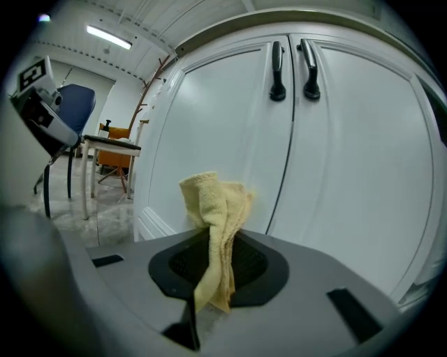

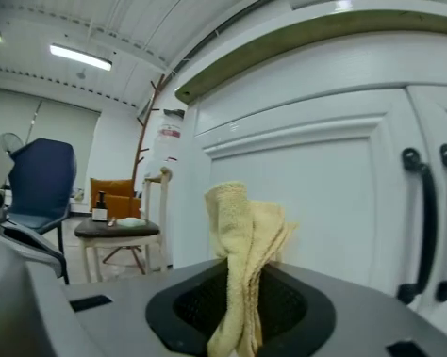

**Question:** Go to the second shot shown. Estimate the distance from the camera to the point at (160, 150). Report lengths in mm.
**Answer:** 1201mm.

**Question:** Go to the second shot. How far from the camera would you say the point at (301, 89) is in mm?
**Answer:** 128mm.

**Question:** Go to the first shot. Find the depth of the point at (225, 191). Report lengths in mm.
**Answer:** 99mm.

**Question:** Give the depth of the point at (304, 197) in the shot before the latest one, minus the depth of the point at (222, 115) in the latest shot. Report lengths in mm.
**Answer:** -131mm.

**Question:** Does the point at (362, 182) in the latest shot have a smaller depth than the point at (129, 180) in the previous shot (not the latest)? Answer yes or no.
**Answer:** Yes.

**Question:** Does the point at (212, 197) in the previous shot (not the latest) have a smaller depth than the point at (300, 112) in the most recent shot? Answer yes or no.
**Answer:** Yes.

